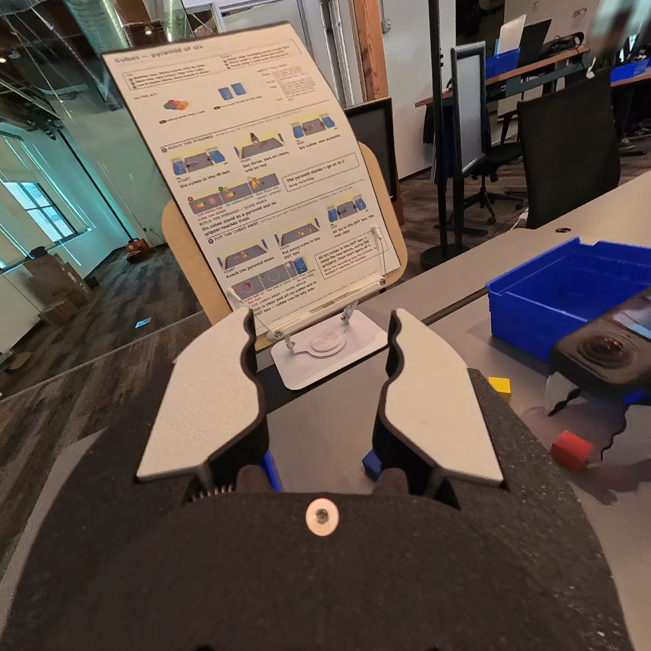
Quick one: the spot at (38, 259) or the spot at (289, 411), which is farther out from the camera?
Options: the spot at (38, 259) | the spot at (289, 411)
the spot at (38, 259)
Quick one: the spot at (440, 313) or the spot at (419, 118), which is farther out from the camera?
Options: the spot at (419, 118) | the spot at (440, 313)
the spot at (419, 118)
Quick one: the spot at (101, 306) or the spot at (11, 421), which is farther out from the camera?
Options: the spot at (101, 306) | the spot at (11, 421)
the spot at (101, 306)
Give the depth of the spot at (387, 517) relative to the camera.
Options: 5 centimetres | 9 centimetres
5 centimetres
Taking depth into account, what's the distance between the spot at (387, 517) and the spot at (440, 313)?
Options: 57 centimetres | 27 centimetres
57 centimetres
